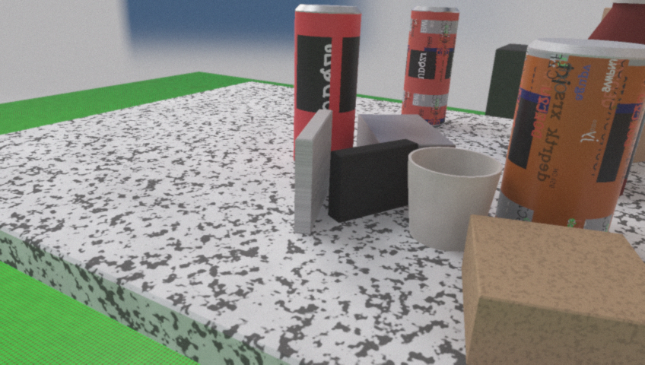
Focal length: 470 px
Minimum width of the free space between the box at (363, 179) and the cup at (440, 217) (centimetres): 1.7 cm
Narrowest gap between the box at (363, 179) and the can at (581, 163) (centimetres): 5.8 cm
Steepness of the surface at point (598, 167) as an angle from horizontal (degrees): 90 deg
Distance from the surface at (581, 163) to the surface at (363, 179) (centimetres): 12.7 cm
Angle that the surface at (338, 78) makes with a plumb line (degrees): 0 deg
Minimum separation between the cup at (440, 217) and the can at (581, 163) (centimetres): 0.8 cm
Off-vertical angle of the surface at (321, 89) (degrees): 0 deg
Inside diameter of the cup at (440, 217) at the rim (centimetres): 5.2 cm
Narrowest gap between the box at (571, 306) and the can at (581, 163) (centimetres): 2.7 cm
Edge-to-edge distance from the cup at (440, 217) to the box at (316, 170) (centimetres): 5.6 cm
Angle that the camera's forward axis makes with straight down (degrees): 68 deg
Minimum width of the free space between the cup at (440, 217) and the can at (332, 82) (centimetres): 9.6 cm
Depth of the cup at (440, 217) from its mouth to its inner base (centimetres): 4.6 cm
